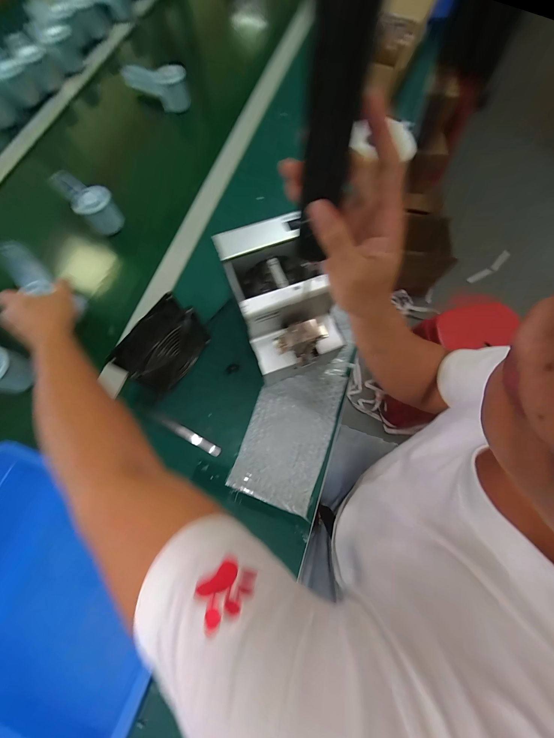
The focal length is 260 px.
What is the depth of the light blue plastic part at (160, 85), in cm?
63.2
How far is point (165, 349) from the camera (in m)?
0.346
